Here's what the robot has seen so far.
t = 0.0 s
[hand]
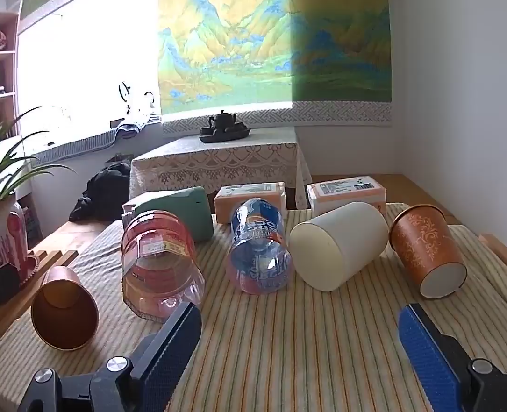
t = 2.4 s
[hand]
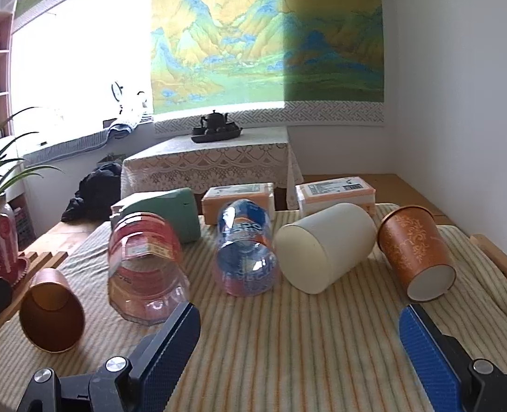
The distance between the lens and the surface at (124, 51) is one hundred seventy-one centimetres.
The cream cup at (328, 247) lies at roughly twenty-five centimetres from the camera.
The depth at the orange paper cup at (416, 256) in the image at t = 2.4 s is twenty-three centimetres.
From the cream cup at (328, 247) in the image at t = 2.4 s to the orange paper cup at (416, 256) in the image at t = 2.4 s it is eight centimetres.
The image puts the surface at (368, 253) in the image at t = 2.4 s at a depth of twenty-nine centimetres.
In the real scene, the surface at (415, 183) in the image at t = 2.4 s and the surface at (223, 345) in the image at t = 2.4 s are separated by one hundred fifty-three centimetres, point to point.
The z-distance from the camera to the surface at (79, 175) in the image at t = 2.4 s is one hundred ninety-three centimetres.
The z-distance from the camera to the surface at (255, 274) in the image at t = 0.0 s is twenty-eight centimetres.
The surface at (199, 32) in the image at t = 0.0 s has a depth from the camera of one hundred fifty-five centimetres.
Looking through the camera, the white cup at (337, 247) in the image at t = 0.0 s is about twenty-five centimetres away.
